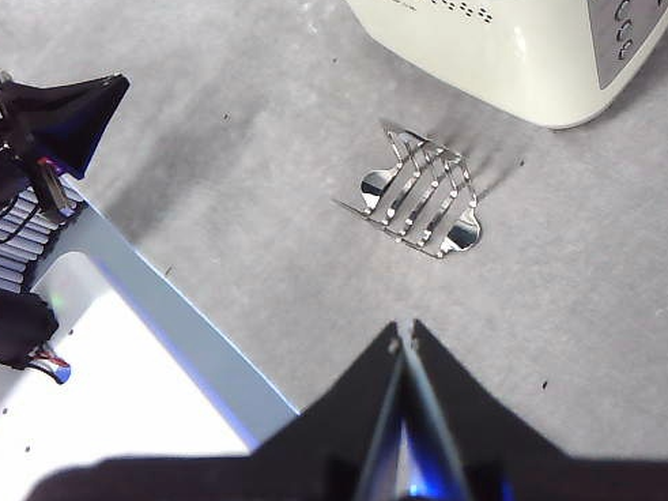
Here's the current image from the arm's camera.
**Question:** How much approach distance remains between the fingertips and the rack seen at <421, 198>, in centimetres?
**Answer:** 36.0 cm.

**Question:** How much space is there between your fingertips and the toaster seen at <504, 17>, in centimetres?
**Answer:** 26.7 cm.

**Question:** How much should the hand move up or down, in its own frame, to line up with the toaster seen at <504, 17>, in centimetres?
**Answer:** Up 5.3 cm.

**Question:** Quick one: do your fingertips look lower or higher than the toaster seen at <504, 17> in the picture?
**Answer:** Lower.

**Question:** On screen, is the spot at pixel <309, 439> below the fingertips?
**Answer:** Yes.

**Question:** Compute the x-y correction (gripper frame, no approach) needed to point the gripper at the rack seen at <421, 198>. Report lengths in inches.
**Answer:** Right 0.5 in; down 3.6 in.

